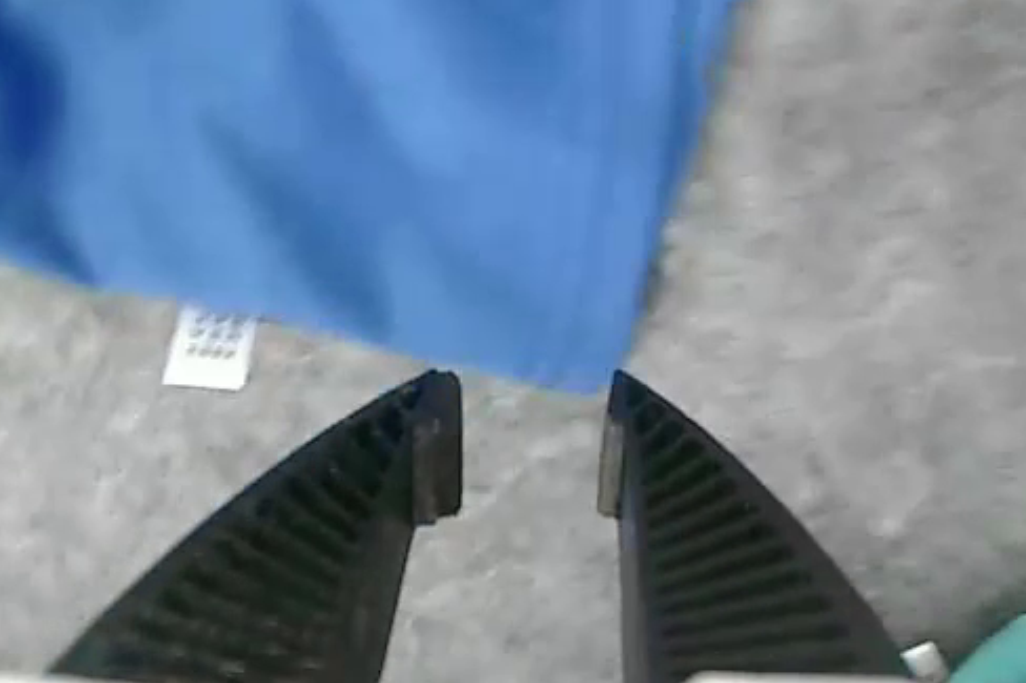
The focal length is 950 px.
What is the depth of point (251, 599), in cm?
8.9
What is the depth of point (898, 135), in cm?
17.8
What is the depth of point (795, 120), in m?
0.177
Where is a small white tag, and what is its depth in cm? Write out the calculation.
Location: (211, 343)
Endpoints: (170, 344), (249, 358)
Span in pixels = sqrt((249 - 170)^2 + (358 - 344)^2) = 80 px
Actual span ≈ 1.7 cm
Distance from the camera = focal length * actual span / span in pixels = 950 * 1.7 / 80 = 20.2 cm
